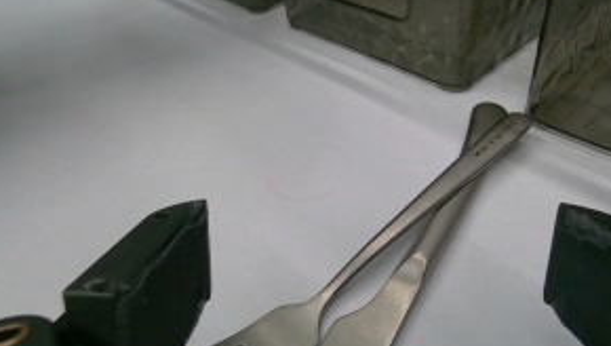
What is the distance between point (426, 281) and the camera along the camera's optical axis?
0.524ft

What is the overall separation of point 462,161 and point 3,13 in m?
0.443

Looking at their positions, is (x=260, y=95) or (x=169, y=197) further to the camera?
(x=260, y=95)

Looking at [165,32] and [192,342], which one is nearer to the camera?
[192,342]

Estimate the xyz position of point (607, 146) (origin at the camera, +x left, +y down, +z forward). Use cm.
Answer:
(-13.1, -1.1, 19.1)

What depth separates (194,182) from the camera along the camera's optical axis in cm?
22.1

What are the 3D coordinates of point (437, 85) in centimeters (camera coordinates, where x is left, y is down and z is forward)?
(-7.2, -4.8, 24.9)

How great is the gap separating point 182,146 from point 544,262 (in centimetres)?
17.9

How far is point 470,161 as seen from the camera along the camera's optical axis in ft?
0.624

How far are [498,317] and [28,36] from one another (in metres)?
0.408

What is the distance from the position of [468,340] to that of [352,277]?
4.5 centimetres

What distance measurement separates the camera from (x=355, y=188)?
7.92 inches

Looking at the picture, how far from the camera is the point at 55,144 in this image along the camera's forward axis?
264 millimetres

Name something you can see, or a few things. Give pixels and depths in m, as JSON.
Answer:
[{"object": "fork", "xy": [361, 264], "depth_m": 0.165}]

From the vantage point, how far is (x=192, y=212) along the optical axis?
9.0cm

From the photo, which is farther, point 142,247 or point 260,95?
point 260,95

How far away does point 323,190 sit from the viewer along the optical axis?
20.3cm

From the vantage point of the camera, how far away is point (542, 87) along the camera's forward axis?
0.663 feet
